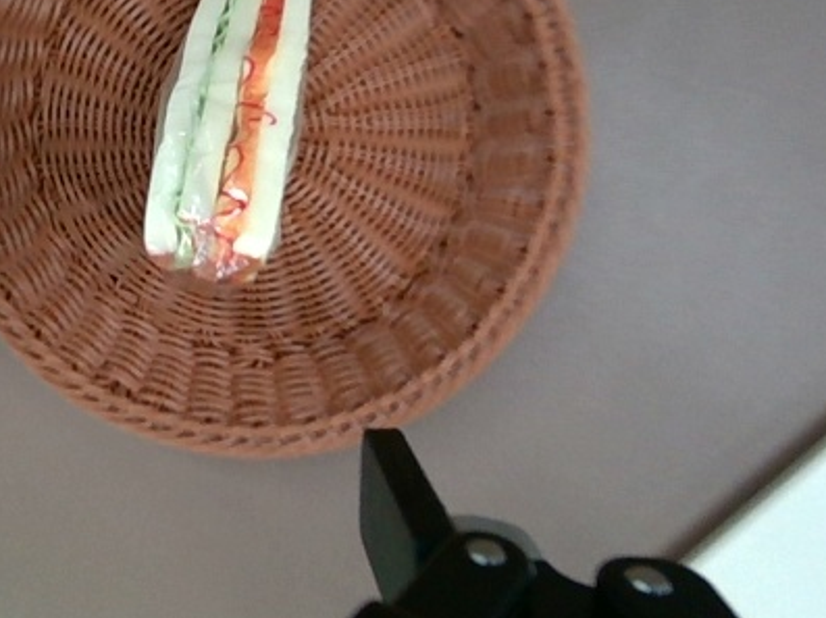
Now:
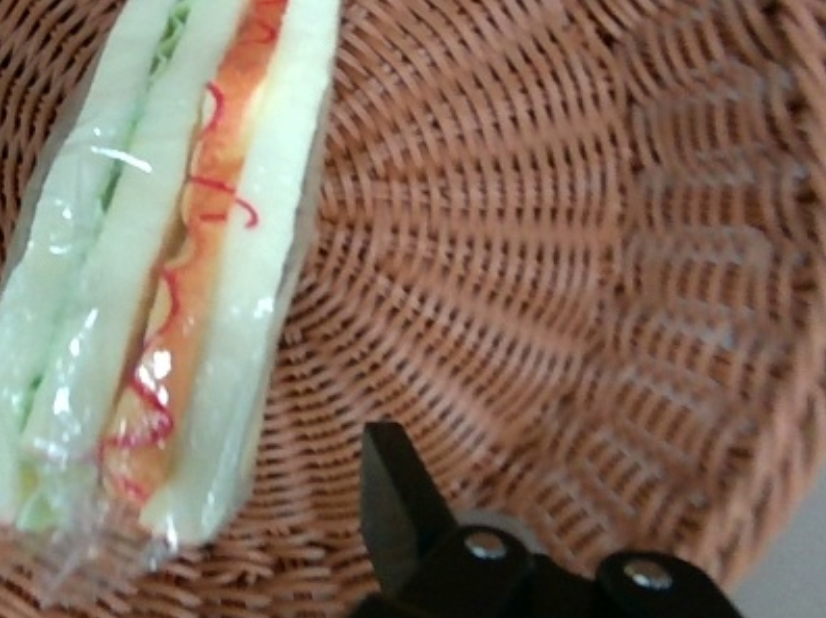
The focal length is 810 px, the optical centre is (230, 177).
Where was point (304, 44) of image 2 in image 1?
[293, 37]
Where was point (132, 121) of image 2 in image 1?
[207, 75]
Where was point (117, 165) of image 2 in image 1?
[203, 96]
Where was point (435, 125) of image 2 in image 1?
[363, 83]
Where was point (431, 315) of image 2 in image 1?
[363, 193]
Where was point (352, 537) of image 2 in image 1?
[320, 336]
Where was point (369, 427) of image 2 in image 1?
on the gripper
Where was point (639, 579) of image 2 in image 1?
on the gripper
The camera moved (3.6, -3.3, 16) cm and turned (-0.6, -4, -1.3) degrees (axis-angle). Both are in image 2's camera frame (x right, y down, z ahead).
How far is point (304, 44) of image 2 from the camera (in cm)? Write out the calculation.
Match in image 1: (293, 37)
Lens distortion: small
With the camera's turn undone = (293, 37) rotated by (0.6, 4, 1.3) degrees = (354, 29)
Parallax in x = 354 − 304 = 50 px
Pixels from centre = 354 − 230 = 124 px
Depth = (focal length × move right − pixels from centre × move ahead) ÷ parallax = (810 × 3.6 − 124 × 16) ÷ 50 = (2916 − 1984) ÷ 50 = 932 ÷ 50 = 18.6 cm
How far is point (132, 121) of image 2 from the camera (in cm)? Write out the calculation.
Match in image 1: (207, 75)
Lens distortion: small
With the camera's turn undone = (207, 75) rotated by (0.6, 4, 1.3) degrees = (266, 66)
Parallax in x = 266 − 132 = 134 px
Pixels from centre = 266 − 230 = 36 px
Depth = (focal length × move right − pixels from centre × move ahead) ÷ parallax = (810 × 3.6 − 36 × 16) ÷ 134 = (2916 − 576) ÷ 134 = 2340 ÷ 134 = 17.5 cm
